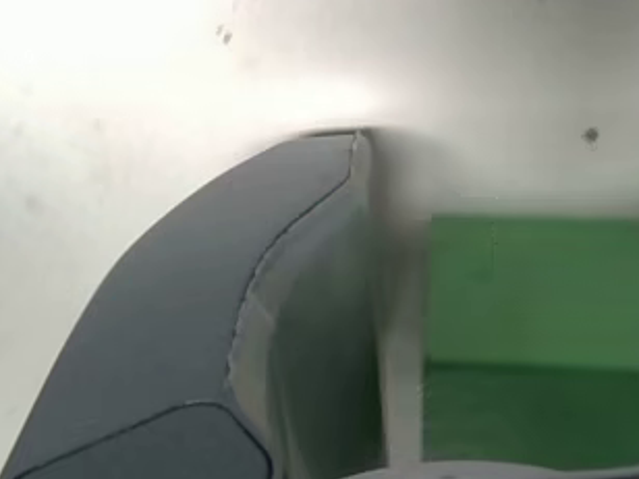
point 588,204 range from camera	14.2 centimetres
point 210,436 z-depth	7.4 centimetres
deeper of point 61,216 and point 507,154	point 61,216
